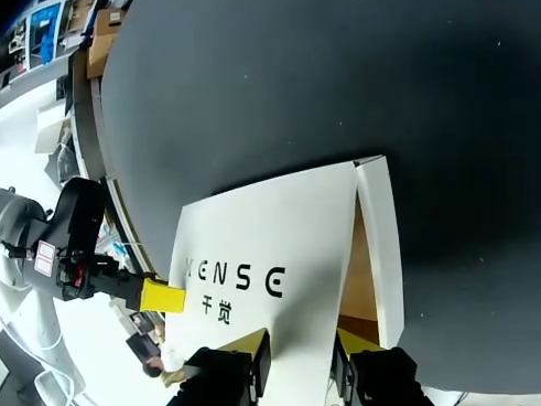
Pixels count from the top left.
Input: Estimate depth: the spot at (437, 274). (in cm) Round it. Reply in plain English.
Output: The camera sees the spot at (437, 274) at a depth of 12 cm.
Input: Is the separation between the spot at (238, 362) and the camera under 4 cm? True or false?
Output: False.
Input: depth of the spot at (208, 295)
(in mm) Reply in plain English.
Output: From where the picture was taken, the spot at (208, 295) is about 157 mm away.
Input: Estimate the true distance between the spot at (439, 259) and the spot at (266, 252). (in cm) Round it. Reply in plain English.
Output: The real-world distance between the spot at (439, 259) and the spot at (266, 252) is approximately 11 cm.
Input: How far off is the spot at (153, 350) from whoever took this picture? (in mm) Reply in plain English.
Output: The distance from the camera to the spot at (153, 350) is 2317 mm.
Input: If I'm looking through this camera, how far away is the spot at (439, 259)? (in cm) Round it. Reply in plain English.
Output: The camera is separated from the spot at (439, 259) by 12 cm.
